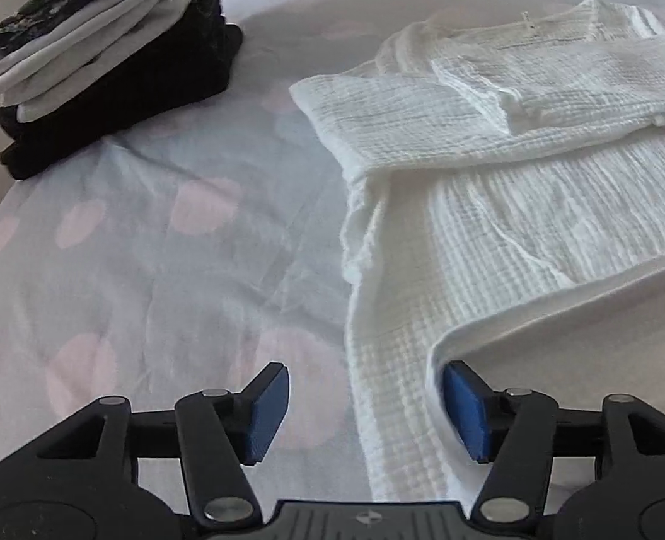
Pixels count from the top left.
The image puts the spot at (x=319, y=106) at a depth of 41 centimetres.
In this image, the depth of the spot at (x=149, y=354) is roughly 29 centimetres.
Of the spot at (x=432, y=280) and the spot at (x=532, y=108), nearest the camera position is the spot at (x=432, y=280).
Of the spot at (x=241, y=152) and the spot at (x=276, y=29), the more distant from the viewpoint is the spot at (x=276, y=29).
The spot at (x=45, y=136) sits 51 centimetres from the camera.
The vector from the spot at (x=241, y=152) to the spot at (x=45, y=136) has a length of 30 centimetres.
